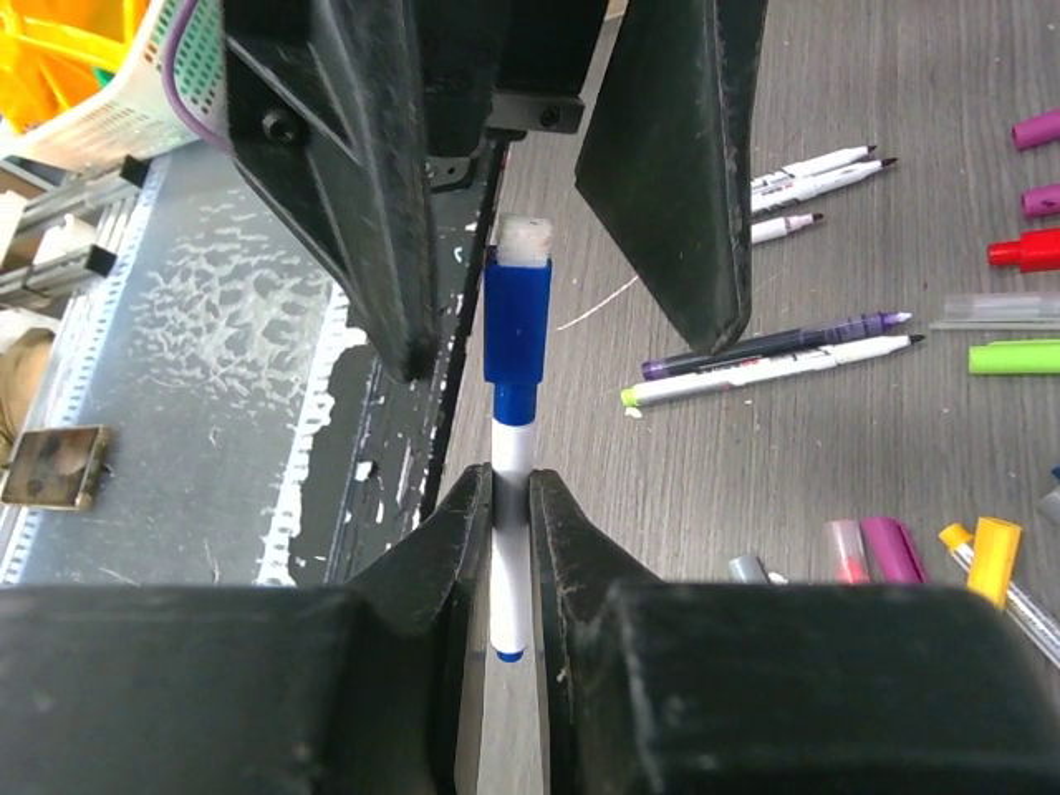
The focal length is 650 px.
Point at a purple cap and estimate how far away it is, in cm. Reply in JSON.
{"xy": [888, 537], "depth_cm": 24.8}
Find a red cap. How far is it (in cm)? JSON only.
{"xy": [1035, 252], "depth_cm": 25.2}
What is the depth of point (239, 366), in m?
0.52
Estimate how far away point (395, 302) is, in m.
0.10
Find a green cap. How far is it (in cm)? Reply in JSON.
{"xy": [1021, 356], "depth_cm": 24.5}
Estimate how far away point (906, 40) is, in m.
0.32
